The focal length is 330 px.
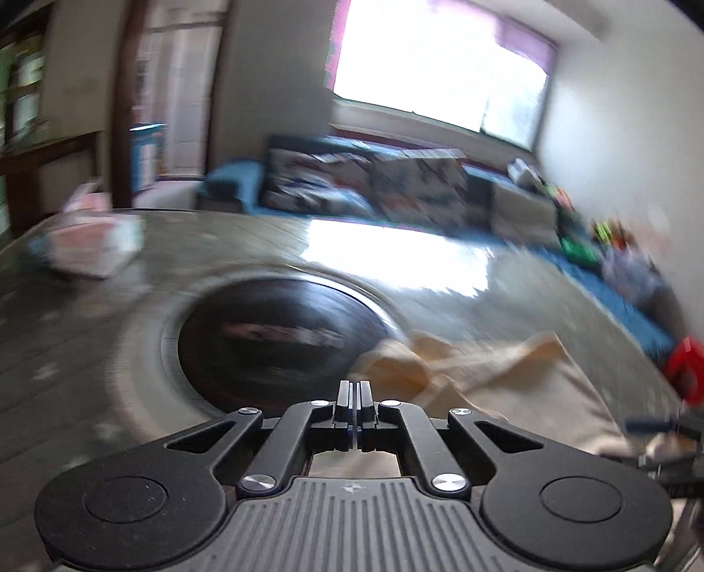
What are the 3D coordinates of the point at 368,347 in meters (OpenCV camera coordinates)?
(0.016, 0.040, 0.336)

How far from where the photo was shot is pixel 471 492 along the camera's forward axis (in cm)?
5.5

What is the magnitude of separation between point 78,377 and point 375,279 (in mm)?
391

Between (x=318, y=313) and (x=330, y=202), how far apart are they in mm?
1431

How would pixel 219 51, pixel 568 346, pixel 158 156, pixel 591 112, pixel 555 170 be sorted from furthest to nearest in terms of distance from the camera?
pixel 158 156, pixel 555 170, pixel 591 112, pixel 219 51, pixel 568 346

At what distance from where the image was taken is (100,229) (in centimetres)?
32.5

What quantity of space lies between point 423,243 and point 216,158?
1878mm

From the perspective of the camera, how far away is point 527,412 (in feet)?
0.909

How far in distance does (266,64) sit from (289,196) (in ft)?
3.241

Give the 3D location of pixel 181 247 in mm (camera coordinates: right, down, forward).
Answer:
(-265, -94, 444)

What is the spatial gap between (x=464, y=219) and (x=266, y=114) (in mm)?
1486

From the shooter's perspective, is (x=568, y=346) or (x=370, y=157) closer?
(x=568, y=346)

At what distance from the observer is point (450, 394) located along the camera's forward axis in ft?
0.775

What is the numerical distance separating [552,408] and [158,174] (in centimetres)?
434.2

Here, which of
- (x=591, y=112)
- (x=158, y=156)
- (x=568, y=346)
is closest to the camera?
(x=568, y=346)

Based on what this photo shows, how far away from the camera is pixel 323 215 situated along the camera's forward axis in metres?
1.679

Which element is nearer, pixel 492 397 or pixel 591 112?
pixel 492 397

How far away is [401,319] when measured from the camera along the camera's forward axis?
387 millimetres

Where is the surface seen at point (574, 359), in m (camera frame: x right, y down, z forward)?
(0.311, 0.071, 0.377)

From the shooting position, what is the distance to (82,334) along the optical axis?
0.254 meters

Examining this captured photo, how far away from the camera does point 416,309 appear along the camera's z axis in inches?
16.19

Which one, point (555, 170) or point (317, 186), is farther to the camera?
point (555, 170)

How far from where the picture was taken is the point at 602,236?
1.818 meters
